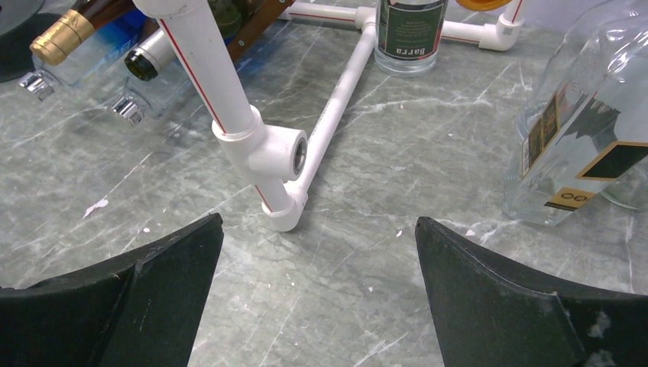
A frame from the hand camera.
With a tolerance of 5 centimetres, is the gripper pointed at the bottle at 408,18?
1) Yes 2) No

2)

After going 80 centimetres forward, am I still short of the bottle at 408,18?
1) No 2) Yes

1)

